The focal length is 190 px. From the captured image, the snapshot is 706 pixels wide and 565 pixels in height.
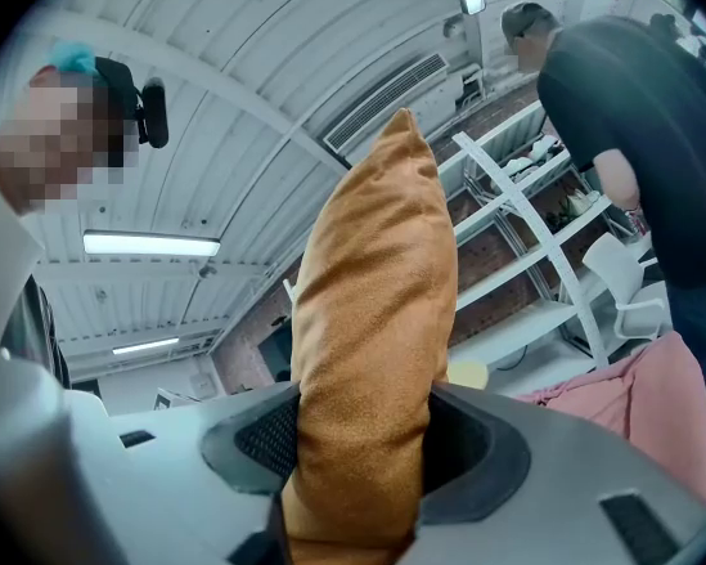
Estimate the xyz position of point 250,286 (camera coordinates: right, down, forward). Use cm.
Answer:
(-181.4, 5.8, 326.8)

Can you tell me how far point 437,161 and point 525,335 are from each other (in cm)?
179.1

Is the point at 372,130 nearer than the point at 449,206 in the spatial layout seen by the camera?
Yes

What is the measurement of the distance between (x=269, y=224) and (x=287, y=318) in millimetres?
1194

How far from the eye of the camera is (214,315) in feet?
11.891

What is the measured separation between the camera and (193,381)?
152.74 inches

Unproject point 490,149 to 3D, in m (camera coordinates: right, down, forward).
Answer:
(1.033, -1.036, 1.138)

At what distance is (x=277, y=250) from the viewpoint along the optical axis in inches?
114.10

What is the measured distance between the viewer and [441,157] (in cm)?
171.9

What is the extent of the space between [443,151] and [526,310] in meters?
1.742

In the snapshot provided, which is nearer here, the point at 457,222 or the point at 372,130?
the point at 372,130

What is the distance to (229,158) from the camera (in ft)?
4.414

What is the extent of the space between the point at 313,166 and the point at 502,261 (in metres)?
2.067

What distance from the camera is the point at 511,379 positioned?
1261mm

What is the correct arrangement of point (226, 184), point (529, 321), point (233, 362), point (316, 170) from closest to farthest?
point (529, 321)
point (226, 184)
point (316, 170)
point (233, 362)

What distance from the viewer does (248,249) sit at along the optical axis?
8.318 ft

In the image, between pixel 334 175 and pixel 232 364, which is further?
pixel 232 364

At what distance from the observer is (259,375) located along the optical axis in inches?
131.01

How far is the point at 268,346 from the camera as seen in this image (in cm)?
239.9

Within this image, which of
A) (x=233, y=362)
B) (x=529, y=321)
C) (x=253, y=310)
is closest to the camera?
(x=529, y=321)

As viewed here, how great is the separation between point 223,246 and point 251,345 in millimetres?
2023

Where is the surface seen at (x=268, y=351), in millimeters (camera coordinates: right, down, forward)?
(-1132, 907, 2412)

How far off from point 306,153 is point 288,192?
0.491 m
